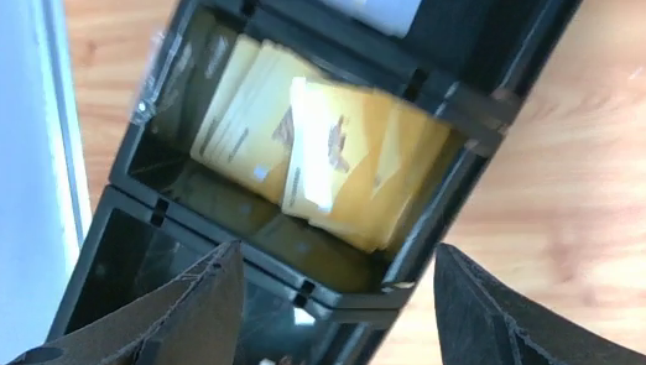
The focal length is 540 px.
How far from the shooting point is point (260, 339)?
14.52 inches

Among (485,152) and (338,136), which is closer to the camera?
(485,152)

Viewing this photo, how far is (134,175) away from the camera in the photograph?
0.958 ft

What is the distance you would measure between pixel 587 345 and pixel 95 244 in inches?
10.94

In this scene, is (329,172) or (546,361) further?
(329,172)

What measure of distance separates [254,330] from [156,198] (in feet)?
0.427

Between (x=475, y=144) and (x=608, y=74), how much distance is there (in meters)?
0.099

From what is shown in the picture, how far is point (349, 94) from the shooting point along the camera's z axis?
32.4cm

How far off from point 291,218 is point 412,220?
82mm

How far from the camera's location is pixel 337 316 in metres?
0.284

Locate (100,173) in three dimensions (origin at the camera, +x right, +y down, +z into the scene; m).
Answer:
(-0.158, -0.006, 0.385)

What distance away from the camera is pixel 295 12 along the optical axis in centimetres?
25.5

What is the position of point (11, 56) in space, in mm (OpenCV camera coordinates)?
(-221, -90, 387)

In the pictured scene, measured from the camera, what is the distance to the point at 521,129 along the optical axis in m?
0.319

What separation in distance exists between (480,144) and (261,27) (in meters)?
0.126

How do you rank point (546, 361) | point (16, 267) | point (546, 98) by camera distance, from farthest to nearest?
point (16, 267)
point (546, 98)
point (546, 361)

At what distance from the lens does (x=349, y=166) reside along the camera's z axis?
33.4 centimetres

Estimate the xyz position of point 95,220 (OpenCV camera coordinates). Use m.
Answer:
(-0.125, 0.021, 0.299)

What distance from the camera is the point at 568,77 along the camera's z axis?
30.8cm

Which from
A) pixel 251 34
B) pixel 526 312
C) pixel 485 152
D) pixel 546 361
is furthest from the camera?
pixel 251 34

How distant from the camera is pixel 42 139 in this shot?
1.361 feet

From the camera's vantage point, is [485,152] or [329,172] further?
[329,172]

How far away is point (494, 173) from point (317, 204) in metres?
0.112
